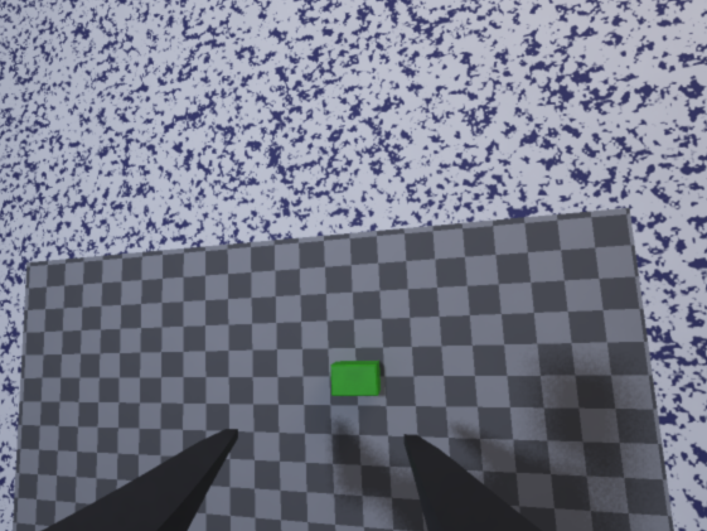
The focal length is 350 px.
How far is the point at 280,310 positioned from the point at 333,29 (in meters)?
0.25

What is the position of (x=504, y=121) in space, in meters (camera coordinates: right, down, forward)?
(0.116, -0.111, 0.275)

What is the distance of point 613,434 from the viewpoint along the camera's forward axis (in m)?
0.24

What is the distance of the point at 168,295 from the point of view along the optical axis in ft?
1.02

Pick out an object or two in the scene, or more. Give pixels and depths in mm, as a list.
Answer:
- block (356,379): 252 mm

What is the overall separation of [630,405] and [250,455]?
0.924ft

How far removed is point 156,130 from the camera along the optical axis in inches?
13.11

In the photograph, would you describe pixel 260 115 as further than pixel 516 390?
Yes

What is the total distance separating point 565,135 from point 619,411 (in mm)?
198

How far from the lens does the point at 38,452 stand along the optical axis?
317 mm

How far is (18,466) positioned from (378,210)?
417 mm

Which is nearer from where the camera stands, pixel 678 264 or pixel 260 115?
pixel 678 264

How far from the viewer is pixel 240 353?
29.2 centimetres

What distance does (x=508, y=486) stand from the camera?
24.6 centimetres

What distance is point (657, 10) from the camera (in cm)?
26.5

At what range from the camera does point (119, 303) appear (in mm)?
319

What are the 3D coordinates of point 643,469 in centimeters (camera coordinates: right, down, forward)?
(19.0, 13.5, 23.3)
